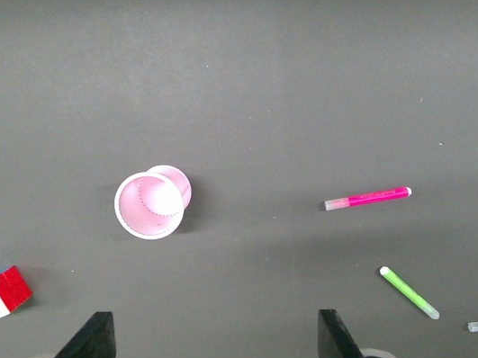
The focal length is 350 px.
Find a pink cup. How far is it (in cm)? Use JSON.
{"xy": [151, 200], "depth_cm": 54.2}
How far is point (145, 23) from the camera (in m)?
0.49
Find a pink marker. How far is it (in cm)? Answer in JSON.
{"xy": [401, 192], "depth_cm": 53.3}
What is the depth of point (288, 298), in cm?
58.8
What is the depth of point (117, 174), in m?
0.54
